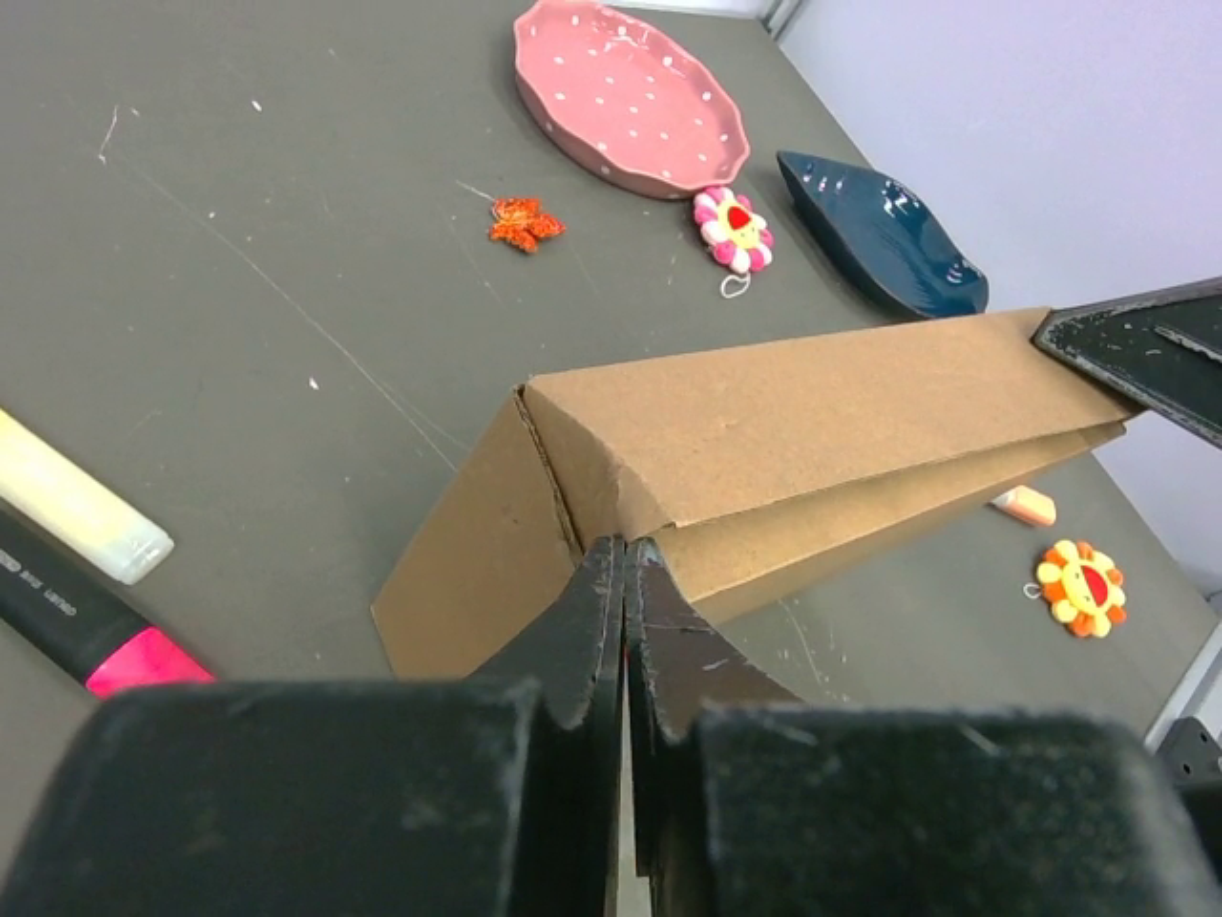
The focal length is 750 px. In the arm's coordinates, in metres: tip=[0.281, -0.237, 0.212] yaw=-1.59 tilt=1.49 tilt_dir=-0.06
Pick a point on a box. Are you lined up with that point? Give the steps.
Box: pixel (774, 463)
Where the gripper would land if lowered straight down: (625, 556)
Gap right in the picture ≈ 0.032 m
Gap up in the picture ≈ 0.025 m
Picture right, in the arm's axes = (cos(yaw), sin(yaw)) = (cos(-1.59), sin(-1.59)) = (-0.019, -1.000)
Picture up, in the arm's axes = (-sin(yaw), cos(yaw)) = (1.000, -0.019)
Move = gap right × picture right + gap up × picture up = 0.032 × (-0.019, -1.000) + 0.025 × (1.000, -0.019) = (0.024, -0.032) m
New position = tip + move = (0.281, -0.237) + (0.024, -0.032) = (0.305, -0.269) m
Length of the move = √(0.024² + (-0.032)²) = 0.040 m
Lined up (within 0.02 m)? 0.040 ≥ 0.02, so no
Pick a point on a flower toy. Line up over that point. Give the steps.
Flower toy: pixel (736, 234)
Where the gripper would land if lowered straight down: (625, 556)
Gap right in the picture ≈ 0.162 m
Gap up in the picture ≈ 0.368 m
Picture right, in the arm's axes = (cos(yaw), sin(yaw)) = (cos(-1.59), sin(-1.59)) = (-0.019, -1.000)
Picture up, in the arm's axes = (-sin(yaw), cos(yaw)) = (1.000, -0.019)
Move = gap right × picture right + gap up × picture up = 0.162 × (-0.019, -1.000) + 0.368 × (1.000, -0.019) = (0.365, -0.169) m
New position = tip + move = (0.281, -0.237) + (0.365, -0.169) = (0.646, -0.406) m
Length of the move = √(0.365² + (-0.169)²) = 0.402 m
Lined up to begin with (within 0.02 m)? 0.402 ≥ 0.02, so no
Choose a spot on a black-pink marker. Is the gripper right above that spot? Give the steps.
Black-pink marker: pixel (52, 602)
Where the gripper would land if lowered straight down: (625, 556)
Gap right in the picture ≈ -0.136 m
Gap up in the picture ≈ 0.033 m (measured in the arm's xy plane; from this camera angle, the point appears below the landing spot)
Picture right, in the arm's axes = (cos(yaw), sin(yaw)) = (cos(-1.59), sin(-1.59)) = (-0.019, -1.000)
Picture up, in the arm's axes = (-sin(yaw), cos(yaw)) = (1.000, -0.019)
Move = gap right × picture right + gap up × picture up = -0.136 × (-0.019, -1.000) + 0.033 × (1.000, -0.019) = (0.036, 0.135) m
New position = tip + move = (0.281, -0.237) + (0.036, 0.135) = (0.317, -0.102) m
Length of the move = √(0.036² + 0.135²) = 0.140 m
Lined up (within 0.02 m)? 0.140 ≥ 0.02, so no
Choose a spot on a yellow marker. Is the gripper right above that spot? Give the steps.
Yellow marker: pixel (44, 486)
Where the gripper would land if lowered straight down: (625, 556)
Gap right in the picture ≈ -0.153 m
Gap up in the picture ≈ 0.076 m
Picture right, in the arm's axes = (cos(yaw), sin(yaw)) = (cos(-1.59), sin(-1.59)) = (-0.019, -1.000)
Picture up, in the arm's axes = (-sin(yaw), cos(yaw)) = (1.000, -0.019)
Move = gap right × picture right + gap up × picture up = -0.153 × (-0.019, -1.000) + 0.076 × (1.000, -0.019) = (0.079, 0.152) m
New position = tip + move = (0.281, -0.237) + (0.079, 0.152) = (0.360, -0.085) m
Length of the move = √(0.079² + 0.152²) = 0.171 m
Lined up (within 0.02 m)? 0.171 ≥ 0.02, so no
